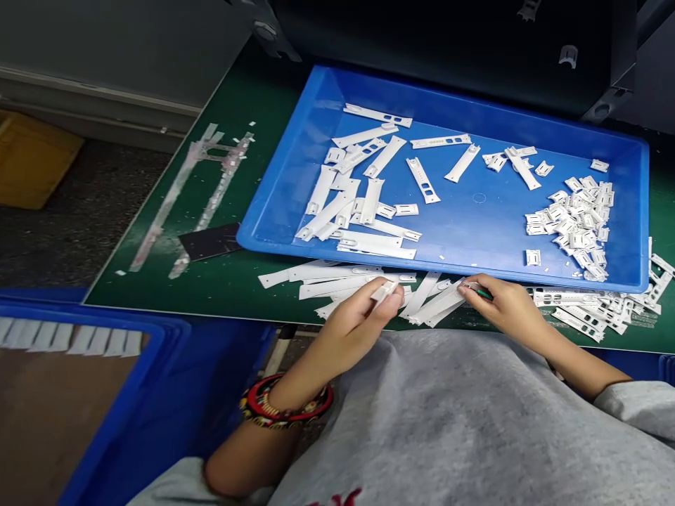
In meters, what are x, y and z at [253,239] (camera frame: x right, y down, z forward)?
(-0.084, -0.022, 0.358)

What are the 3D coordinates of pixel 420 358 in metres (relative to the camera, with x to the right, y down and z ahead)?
(0.087, 0.169, 0.273)

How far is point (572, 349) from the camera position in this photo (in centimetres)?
16.8

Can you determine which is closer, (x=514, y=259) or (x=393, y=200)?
(x=514, y=259)

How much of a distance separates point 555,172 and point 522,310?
1.195 feet

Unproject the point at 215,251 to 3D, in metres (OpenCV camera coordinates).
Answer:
(-0.149, -0.003, 0.466)

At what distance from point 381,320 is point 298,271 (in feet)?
0.735

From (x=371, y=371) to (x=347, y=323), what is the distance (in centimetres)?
11.4

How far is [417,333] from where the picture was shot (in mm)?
324

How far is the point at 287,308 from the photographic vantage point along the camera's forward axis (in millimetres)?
420

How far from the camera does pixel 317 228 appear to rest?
40.9 centimetres

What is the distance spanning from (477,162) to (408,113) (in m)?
0.165

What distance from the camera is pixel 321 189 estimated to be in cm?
42.6

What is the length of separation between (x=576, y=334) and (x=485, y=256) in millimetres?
245

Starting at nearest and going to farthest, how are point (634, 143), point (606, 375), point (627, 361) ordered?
point (606, 375) → point (634, 143) → point (627, 361)

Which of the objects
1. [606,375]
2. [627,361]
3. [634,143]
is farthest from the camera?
[627,361]

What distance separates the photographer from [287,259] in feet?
1.385

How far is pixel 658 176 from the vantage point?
233mm

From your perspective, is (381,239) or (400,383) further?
(381,239)

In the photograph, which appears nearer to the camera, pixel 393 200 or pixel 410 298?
pixel 410 298

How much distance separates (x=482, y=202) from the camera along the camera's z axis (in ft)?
1.116

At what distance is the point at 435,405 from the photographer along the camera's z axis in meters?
0.169

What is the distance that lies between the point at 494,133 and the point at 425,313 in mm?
437
